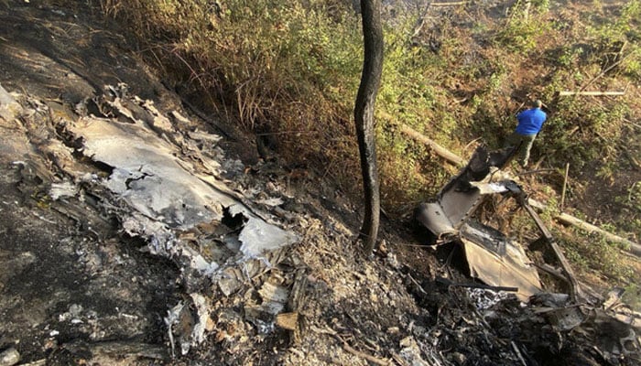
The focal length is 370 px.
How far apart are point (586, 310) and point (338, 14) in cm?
505

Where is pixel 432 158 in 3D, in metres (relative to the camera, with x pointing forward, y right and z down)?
(5.84, 1.78, -0.39)

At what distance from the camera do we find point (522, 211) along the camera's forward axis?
18.0ft

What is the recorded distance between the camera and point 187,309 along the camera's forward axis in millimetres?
2180

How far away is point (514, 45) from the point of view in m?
8.28

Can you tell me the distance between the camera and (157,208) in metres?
2.57

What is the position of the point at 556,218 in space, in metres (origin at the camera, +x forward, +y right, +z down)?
(6.22, 3.99, 0.60)

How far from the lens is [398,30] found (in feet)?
17.1

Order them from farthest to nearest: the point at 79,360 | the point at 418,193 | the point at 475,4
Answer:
the point at 475,4
the point at 418,193
the point at 79,360

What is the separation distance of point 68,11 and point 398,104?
4392 mm

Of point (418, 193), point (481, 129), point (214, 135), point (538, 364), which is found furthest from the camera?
point (481, 129)

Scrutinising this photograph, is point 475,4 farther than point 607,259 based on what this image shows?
Yes

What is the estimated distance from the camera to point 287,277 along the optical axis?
2730mm

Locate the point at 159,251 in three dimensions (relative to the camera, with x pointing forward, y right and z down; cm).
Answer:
(237, -104, 44)

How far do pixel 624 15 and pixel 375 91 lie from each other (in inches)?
381

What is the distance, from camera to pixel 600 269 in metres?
5.56

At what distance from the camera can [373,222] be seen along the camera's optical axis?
3414mm

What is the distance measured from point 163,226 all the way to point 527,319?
116 inches

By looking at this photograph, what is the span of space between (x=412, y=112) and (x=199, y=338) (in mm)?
4438

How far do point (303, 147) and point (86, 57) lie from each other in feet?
8.50

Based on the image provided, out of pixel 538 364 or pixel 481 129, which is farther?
pixel 481 129

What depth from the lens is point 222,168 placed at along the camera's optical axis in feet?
11.8

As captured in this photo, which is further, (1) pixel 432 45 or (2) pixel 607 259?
(1) pixel 432 45
